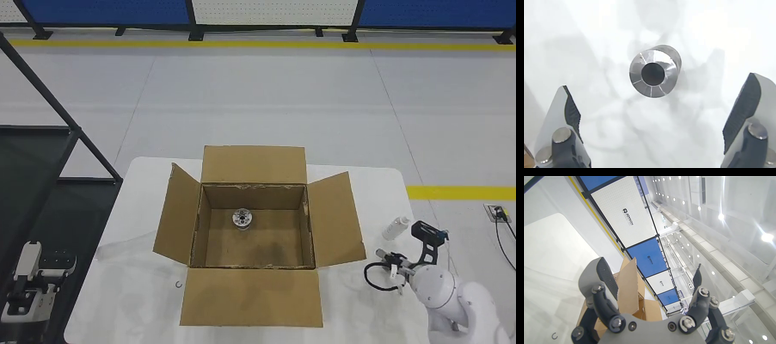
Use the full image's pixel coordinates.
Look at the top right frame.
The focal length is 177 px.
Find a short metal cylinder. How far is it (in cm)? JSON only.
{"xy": [654, 74], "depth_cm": 13.1}
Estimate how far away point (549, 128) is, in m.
0.085
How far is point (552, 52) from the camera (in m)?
0.195
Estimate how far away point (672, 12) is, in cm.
16.2
